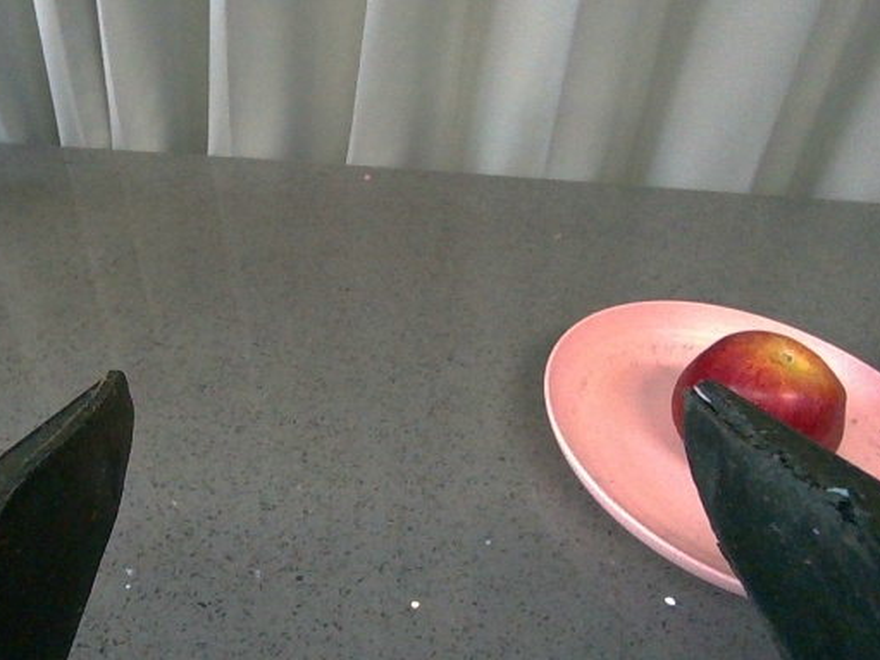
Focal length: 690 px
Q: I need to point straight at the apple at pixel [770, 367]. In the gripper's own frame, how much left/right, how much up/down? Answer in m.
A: 0.221 meters right, then 0.163 meters down.
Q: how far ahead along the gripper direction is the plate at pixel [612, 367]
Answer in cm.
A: About 28.6 centimeters.
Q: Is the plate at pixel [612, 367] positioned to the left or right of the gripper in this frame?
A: Right.
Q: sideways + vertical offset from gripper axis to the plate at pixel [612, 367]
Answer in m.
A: 0.177 meters right, then 0.228 meters down.
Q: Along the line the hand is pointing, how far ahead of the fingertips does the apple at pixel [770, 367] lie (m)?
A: About 0.206 meters.
